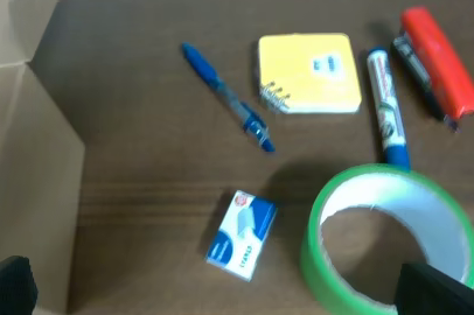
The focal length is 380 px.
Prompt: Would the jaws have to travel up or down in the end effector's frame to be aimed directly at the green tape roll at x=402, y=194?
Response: down

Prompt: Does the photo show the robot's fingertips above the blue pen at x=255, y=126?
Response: no

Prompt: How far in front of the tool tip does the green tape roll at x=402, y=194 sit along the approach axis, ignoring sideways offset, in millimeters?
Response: 133 millimeters

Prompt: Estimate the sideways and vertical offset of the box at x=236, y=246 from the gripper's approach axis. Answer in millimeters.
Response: right by 12 millimeters; down by 98 millimeters

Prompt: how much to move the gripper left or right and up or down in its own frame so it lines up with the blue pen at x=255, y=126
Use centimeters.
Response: right by 3.0 centimeters; down by 4.8 centimeters

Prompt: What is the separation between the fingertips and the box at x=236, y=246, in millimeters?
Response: 158 millimeters

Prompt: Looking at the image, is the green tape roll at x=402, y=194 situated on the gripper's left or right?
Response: right

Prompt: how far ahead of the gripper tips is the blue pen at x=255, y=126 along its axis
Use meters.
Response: 0.209 meters

